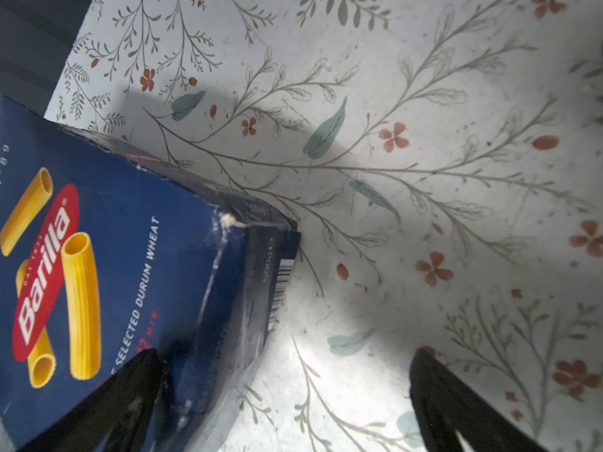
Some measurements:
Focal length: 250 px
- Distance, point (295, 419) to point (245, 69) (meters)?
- Looks like 0.20 meters.
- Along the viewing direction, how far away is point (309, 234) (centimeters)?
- Close to 14 centimeters.
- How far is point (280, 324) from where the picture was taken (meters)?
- 0.15 meters or so.
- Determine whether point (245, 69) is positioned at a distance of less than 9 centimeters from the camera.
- no
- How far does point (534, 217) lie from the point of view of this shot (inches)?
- It's roughly 4 inches from the lens.
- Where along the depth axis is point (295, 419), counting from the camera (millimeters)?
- Depth: 141 millimeters.
